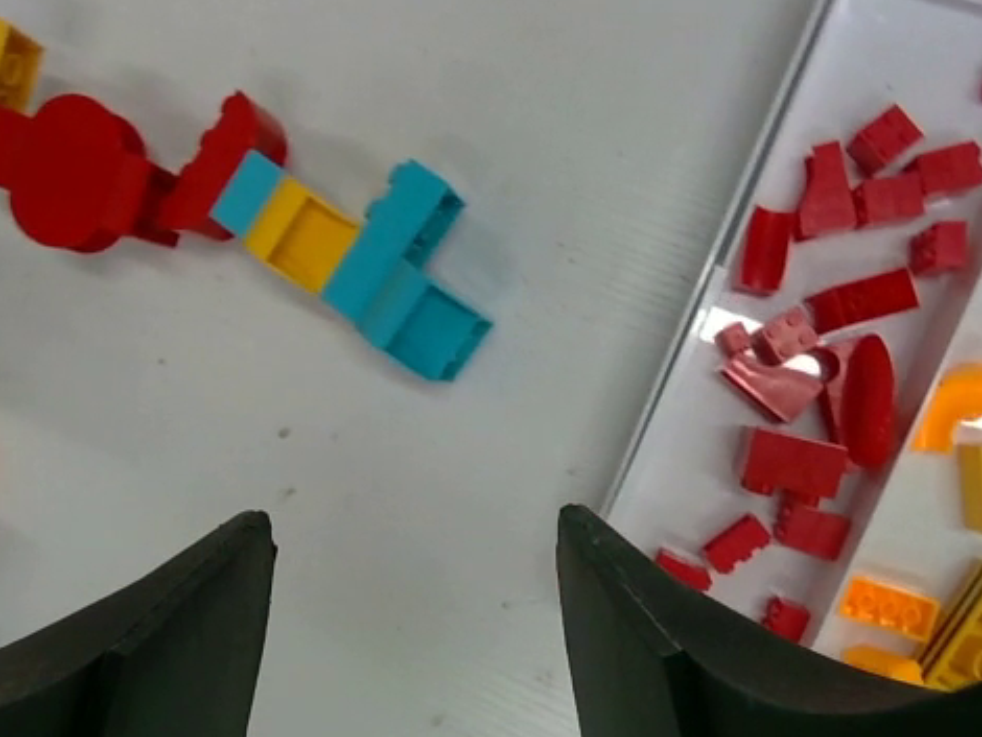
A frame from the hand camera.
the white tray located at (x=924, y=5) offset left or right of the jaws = Right 18.4 centimetres
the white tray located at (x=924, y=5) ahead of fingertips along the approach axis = 22.9 centimetres
